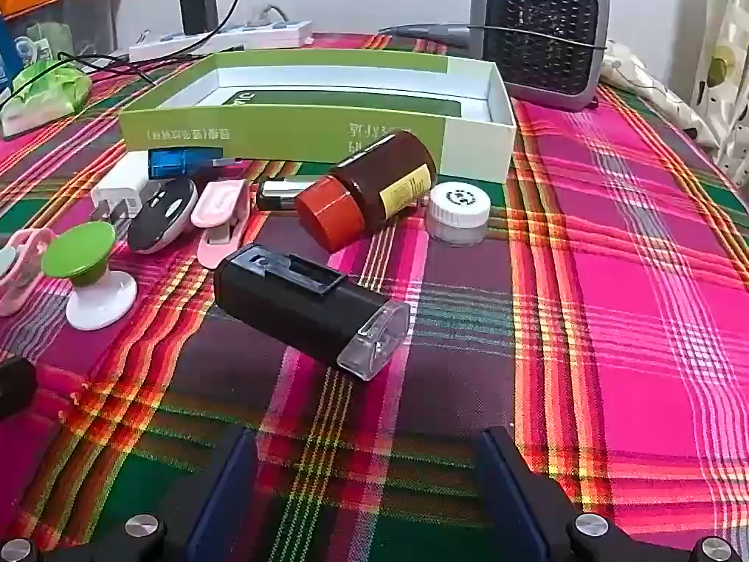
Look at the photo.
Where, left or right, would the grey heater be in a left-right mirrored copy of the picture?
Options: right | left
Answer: left
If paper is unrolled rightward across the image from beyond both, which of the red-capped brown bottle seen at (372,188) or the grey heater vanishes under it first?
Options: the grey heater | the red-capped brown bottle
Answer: the red-capped brown bottle
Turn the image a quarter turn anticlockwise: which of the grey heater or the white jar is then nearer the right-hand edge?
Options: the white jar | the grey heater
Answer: the white jar
